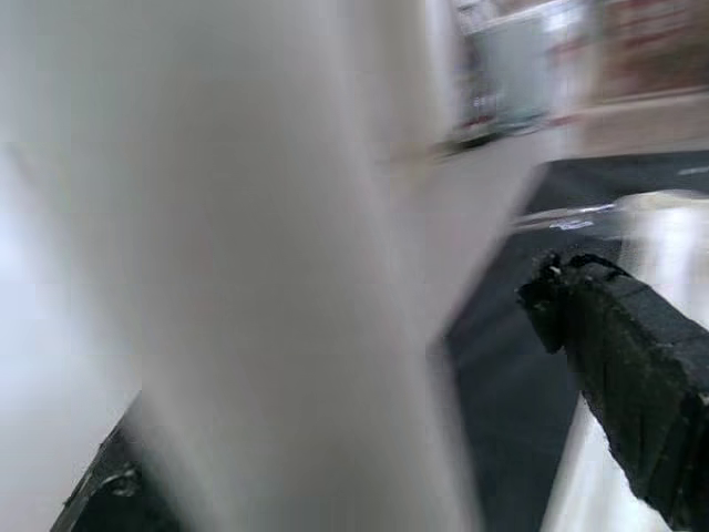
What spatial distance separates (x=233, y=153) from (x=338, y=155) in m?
0.017

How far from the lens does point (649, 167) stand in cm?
78.3

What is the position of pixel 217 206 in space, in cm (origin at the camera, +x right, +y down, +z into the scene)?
(-2.1, -0.8, 7.0)

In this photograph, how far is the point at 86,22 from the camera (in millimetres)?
91

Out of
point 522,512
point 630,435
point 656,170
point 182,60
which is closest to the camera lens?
point 630,435

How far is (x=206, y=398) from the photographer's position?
7.5 cm

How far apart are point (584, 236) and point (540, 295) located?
0.543 metres

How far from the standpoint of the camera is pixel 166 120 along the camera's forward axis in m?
0.082

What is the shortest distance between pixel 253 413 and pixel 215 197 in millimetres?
36

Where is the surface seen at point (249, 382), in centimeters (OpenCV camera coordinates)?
(-1.8, 2.1, 7.5)

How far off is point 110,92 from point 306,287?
2.35 inches

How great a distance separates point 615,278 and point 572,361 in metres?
0.018

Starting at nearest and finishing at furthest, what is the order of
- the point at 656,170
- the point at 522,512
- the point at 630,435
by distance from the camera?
the point at 630,435 < the point at 522,512 < the point at 656,170

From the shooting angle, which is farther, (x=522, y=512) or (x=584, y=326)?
(x=522, y=512)

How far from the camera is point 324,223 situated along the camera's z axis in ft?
0.240

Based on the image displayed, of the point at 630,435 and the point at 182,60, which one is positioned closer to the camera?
the point at 630,435

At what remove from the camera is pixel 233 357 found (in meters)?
0.077

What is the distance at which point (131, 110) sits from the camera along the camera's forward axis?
3.65 inches

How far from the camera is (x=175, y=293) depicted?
0.237ft

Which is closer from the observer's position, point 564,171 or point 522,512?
point 522,512

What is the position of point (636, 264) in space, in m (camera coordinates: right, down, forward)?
(0.274, 0.005, 0.441)

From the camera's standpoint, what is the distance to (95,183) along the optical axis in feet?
0.224

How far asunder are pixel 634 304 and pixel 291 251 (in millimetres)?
56
